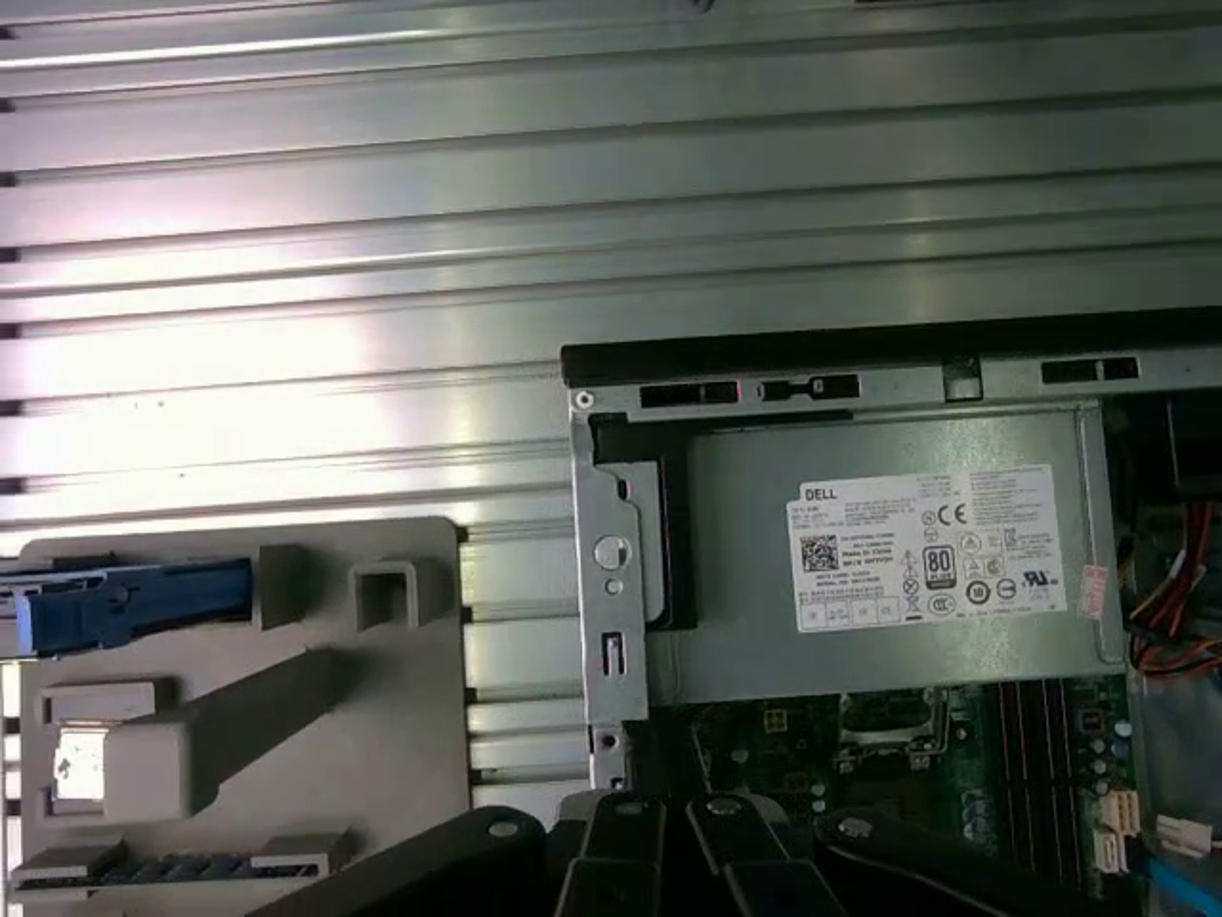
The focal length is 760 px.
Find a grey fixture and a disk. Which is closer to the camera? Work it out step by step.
Grey fixture: pixel (287, 728), depth: about 31.4 cm
Disk: pixel (144, 598), depth: about 25.9 cm
Depths: 25.9 < 31.4
Answer: disk
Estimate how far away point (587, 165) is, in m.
0.38
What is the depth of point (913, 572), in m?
0.21
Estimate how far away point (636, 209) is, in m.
0.38
